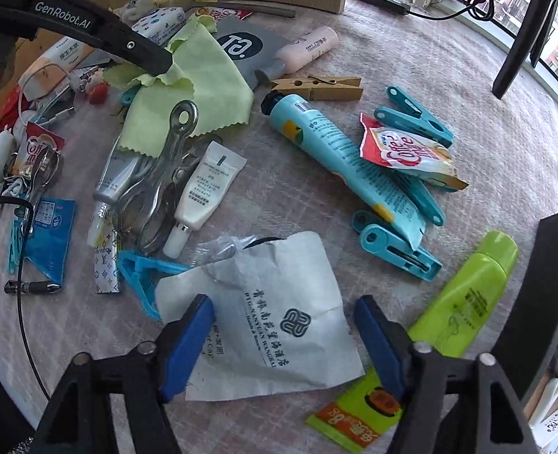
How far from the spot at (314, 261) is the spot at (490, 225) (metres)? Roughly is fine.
around 0.13 metres
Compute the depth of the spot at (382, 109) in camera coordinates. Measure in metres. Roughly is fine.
around 0.13 metres
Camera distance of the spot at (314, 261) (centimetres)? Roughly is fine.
around 11 centimetres
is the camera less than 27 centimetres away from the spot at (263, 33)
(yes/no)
yes
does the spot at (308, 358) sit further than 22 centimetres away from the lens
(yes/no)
no
